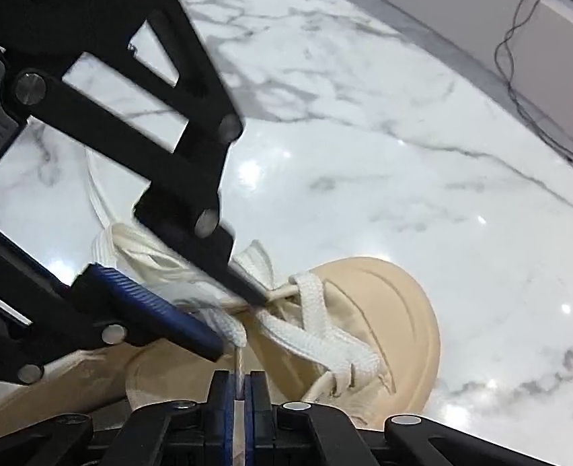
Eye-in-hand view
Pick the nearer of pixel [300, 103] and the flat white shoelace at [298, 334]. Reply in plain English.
The flat white shoelace at [298, 334], by the look of it.
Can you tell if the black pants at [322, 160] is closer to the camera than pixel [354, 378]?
I can't see the black pants here.
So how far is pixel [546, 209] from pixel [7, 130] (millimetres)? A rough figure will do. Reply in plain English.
It's about 445 mm.
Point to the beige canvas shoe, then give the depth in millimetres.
[385, 320], 243 mm
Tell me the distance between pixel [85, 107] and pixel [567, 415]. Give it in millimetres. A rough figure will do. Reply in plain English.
~338 mm
